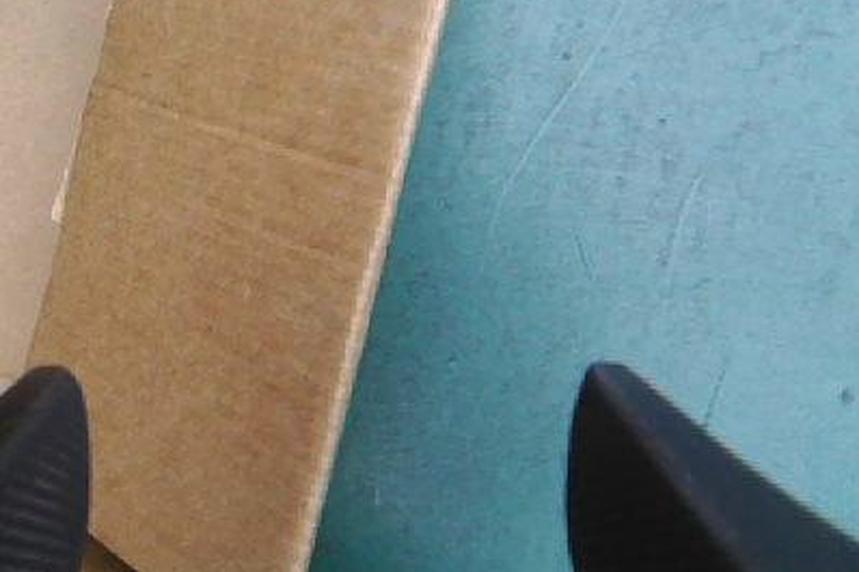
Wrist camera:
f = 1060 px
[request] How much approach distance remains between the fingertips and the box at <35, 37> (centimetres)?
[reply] Roughly 20.4 centimetres.
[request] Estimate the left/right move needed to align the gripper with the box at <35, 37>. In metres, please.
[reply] It comes to 0.082 metres left.
